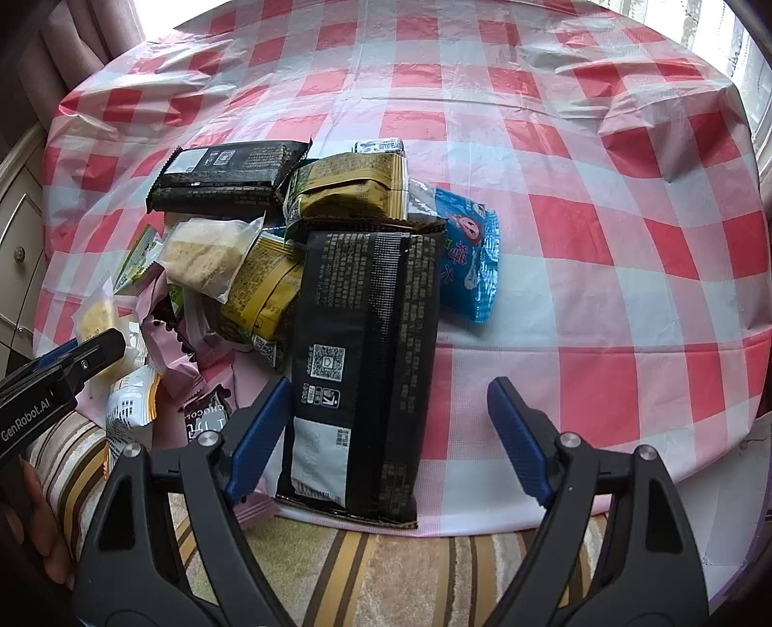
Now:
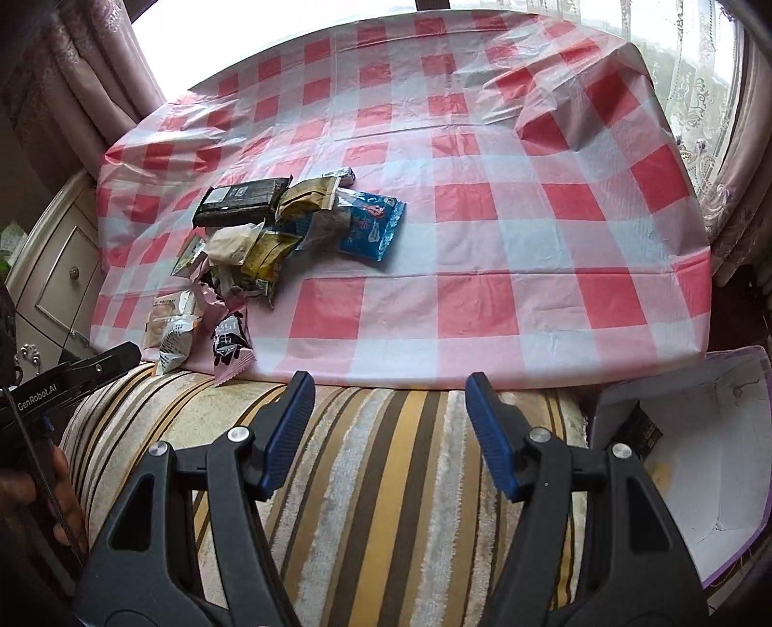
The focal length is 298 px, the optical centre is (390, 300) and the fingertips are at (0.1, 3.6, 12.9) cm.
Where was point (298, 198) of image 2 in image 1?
[339, 188]
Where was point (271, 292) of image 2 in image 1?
[282, 361]
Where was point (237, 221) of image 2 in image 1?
[214, 210]
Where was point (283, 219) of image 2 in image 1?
[305, 222]
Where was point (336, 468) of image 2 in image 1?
out of view
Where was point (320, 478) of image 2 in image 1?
out of view
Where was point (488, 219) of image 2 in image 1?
[604, 263]
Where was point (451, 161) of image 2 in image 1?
[541, 160]
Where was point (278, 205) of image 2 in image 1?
[291, 190]
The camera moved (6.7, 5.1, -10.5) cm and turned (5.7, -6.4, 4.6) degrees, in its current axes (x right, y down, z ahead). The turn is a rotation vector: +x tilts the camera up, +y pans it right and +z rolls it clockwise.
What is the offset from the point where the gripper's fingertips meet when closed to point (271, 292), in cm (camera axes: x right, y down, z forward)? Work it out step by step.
In image 1: (282, 361)
Lens distortion: small
Without the rotation = (282, 361) rotated by (-5.7, 6.4, -4.6) degrees = (322, 397)
Shift in y = 397 - 292 = 105 px
Pixels from centre = 397 - 300 = 97 px
Depth = (focal length × move down - pixels from centre × move ahead) / shift = (298 × 5.1 - 97 × (-10.5)) / 105 = (1519.8 - (-1018.5)) / 105 = 2538.3 / 105 = 24.2 cm
Right of the camera ≈ -10.3 cm
Down from the camera ≈ -0.7 cm
Offset = (right, down, depth) - fingertips = (-10.3, -0.7, 24.2) - (0.1, 3.6, 12.9) = (-10.4, -4.3, 11.3) cm
Would closing now pinch that exact spot? no
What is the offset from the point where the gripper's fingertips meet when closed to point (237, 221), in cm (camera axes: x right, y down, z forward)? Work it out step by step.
In image 1: (214, 210)
Lens distortion: too large to triangulate
Estimated depth ≈ 27.4 cm
Right of the camera ≈ -16.1 cm
Down from the camera ≈ -8.3 cm
Offset = (right, down, depth) - fingertips = (-16.1, -8.3, 27.4) - (0.1, 3.6, 12.9) = (-16.2, -11.9, 14.5) cm
Would closing now pinch that exact spot? no
